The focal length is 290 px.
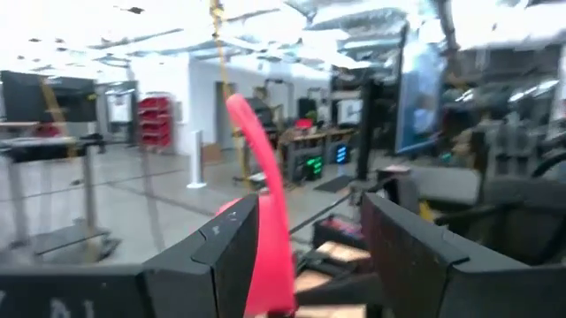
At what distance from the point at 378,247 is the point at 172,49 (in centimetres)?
632.0

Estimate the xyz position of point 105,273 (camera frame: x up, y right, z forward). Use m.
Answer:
(-0.014, -0.023, 0.036)

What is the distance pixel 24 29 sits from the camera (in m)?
3.626

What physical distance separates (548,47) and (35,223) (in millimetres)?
6173

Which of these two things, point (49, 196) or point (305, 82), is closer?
point (49, 196)

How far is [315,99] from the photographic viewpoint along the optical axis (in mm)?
5811

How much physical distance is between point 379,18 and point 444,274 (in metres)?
5.137

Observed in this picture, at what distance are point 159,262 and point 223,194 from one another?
4295 mm

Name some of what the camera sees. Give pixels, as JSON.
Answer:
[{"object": "red handle", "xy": [262, 203]}]

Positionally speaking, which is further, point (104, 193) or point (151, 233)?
point (104, 193)

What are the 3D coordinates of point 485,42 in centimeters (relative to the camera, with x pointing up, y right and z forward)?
(164.5, 275.9, 390.9)

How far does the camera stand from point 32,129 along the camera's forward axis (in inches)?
87.74

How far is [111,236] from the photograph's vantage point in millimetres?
2785

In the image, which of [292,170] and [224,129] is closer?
[292,170]

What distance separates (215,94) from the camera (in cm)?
621.9

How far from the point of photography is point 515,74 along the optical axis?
3888 mm

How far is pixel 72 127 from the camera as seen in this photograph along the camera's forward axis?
2407 millimetres

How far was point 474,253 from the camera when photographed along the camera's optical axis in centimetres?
6.2
